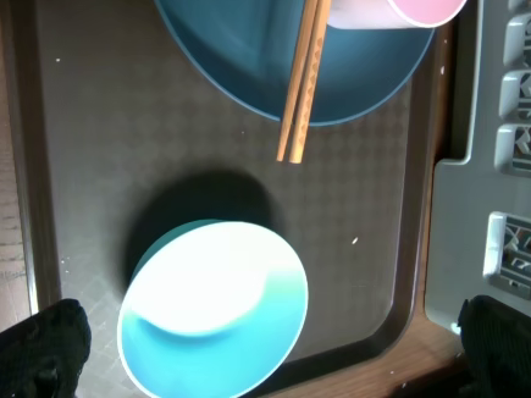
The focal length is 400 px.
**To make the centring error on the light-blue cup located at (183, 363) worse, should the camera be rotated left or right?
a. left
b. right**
b.

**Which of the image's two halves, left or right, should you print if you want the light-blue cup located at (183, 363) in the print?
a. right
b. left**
b.

